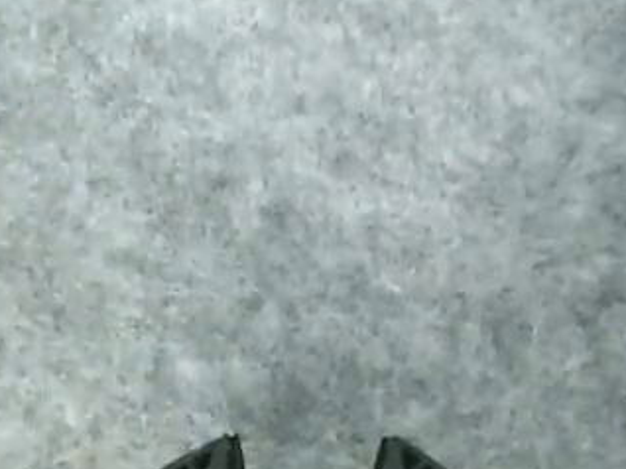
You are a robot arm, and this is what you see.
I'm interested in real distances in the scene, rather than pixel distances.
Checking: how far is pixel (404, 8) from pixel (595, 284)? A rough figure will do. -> The Euclidean distance from pixel (404, 8) to pixel (595, 284) measures 7 cm.
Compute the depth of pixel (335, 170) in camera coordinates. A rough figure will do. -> The depth of pixel (335, 170) is 17 cm.
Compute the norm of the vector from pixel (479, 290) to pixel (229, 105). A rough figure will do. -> The estimated distance from pixel (229, 105) to pixel (479, 290) is 6 cm.
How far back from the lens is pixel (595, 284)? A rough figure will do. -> Pixel (595, 284) lies at roughly 17 cm from the camera.
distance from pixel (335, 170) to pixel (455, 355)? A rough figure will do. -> The distance of pixel (335, 170) from pixel (455, 355) is about 4 cm.
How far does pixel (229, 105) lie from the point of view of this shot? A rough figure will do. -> The camera is separated from pixel (229, 105) by 18 cm.
